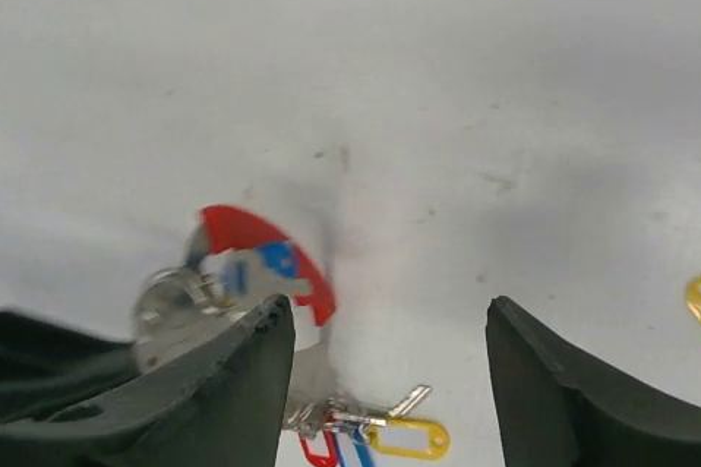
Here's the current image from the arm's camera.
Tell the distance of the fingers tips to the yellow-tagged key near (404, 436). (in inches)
Approx. 7.9 inches.
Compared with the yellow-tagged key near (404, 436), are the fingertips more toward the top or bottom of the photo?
Top.
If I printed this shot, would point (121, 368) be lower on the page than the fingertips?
Yes.
